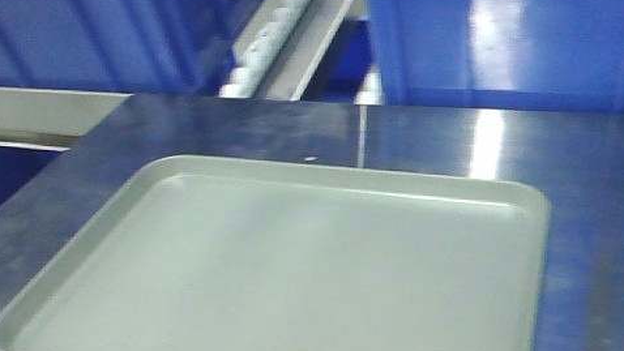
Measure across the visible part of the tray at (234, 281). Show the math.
True size ≈ 33.1 cm
Edge pixels: (46, 266), (535, 305)
Apparent size = √((535 − 46)² + (305 − 266)²) = 491 px
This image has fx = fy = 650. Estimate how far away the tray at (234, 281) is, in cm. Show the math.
Depth = focal length × true size ÷ apparent size = 650 × 33.1 ÷ 491 = 43.8 cm
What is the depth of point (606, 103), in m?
0.567
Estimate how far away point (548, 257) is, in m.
0.430
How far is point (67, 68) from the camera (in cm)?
71.3
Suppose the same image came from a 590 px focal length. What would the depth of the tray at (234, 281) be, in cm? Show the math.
Depth = focal length × true size ÷ apparent size = 590 × 33.1 ÷ 491 = 39.8 cm
